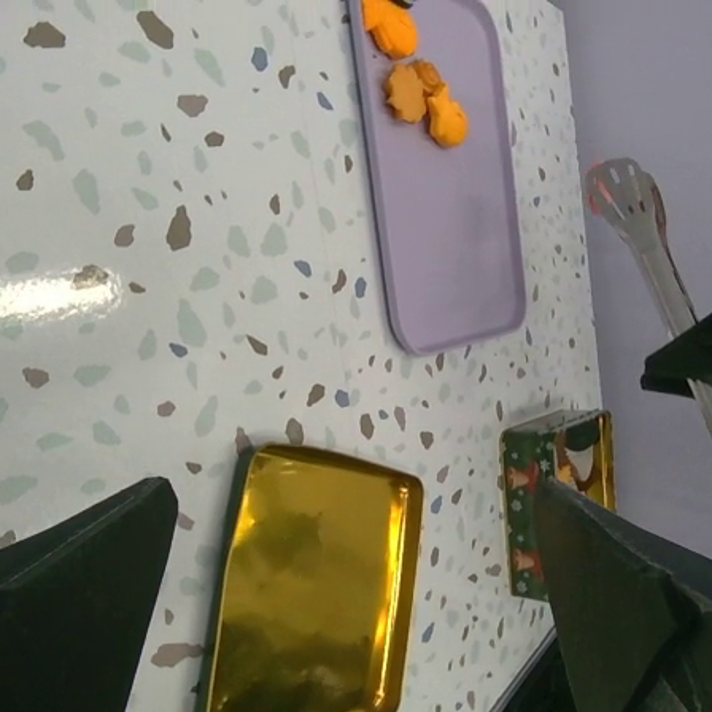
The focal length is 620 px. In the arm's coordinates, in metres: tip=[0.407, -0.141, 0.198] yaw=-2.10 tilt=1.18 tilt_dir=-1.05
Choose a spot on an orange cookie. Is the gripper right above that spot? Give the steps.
Orange cookie: pixel (404, 91)
Spot straight below the gripper: (30, 465)
Error right in the image ≈ 0.242 m
Error up in the image ≈ 0.271 m
Image right, in the arm's axes = (cos(yaw), sin(yaw)) = (cos(-2.10), sin(-2.10)) = (-0.505, -0.863)
Image up, in the arm's axes = (-sin(yaw), cos(yaw)) = (0.863, -0.505)
Move = error right × image right + error up × image up = 0.242 × (-0.505, -0.863) + 0.271 × (0.863, -0.505) = (0.112, -0.346) m
New position = tip + move = (0.407, -0.141) + (0.112, -0.346) = (0.519, -0.487) m
Distance to move = √(0.112² + (-0.346)²) = 0.364 m
Lined up (within 0.02 m)? 0.364 ≥ 0.02, so no
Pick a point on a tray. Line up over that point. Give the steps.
Tray: pixel (309, 623)
Spot straight below the gripper: (30, 465)
Error right in the image ≈ 0.173 m
Error up in the image ≈ -0.106 m
Image right, in the arm's axes = (cos(yaw), sin(yaw)) = (cos(-2.10), sin(-2.10)) = (-0.505, -0.863)
Image up, in the arm's axes = (-sin(yaw), cos(yaw)) = (0.863, -0.505)
Move = error right × image right + error up × image up = 0.173 × (-0.505, -0.863) + (-0.106) × (0.863, -0.505) = (-0.179, -0.096) m
New position = tip + move = (0.407, -0.141) + (-0.179, -0.096) = (0.228, -0.237) m
Distance to move = √((-0.179)² + (-0.096)²) = 0.203 m
Lined up to begin with (within 0.02 m)? 0.203 ≥ 0.02, so no
